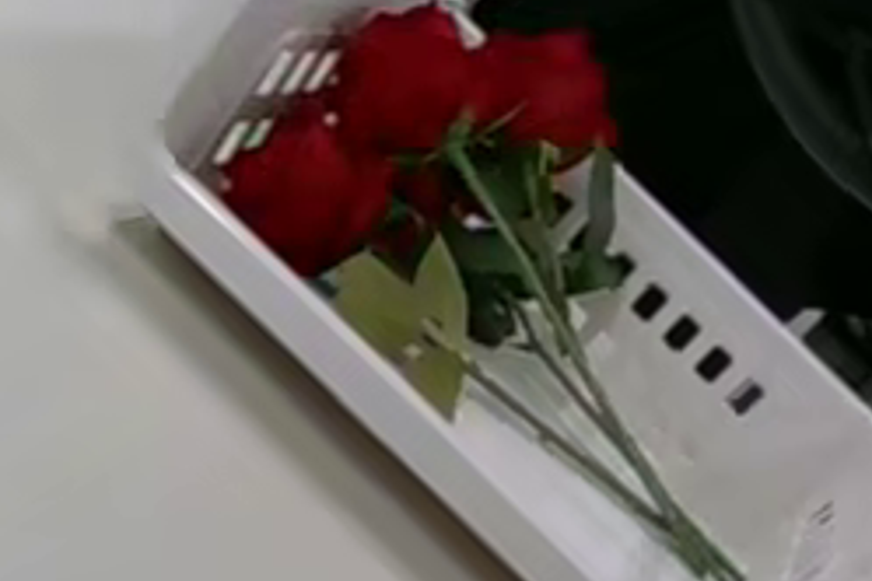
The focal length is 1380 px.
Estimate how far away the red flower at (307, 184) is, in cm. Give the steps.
Actual size ≈ 6.0 cm
Edge pixels: (266, 143), (363, 240)
Apparent size = √((363 - 266)² + (240 - 143)²) = 137 px
Distance = focal length × actual size / apparent size = 1380 × 6.0 / 137 = 60.4 cm
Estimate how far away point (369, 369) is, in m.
0.54
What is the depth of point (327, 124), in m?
0.62
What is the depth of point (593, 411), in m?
0.74
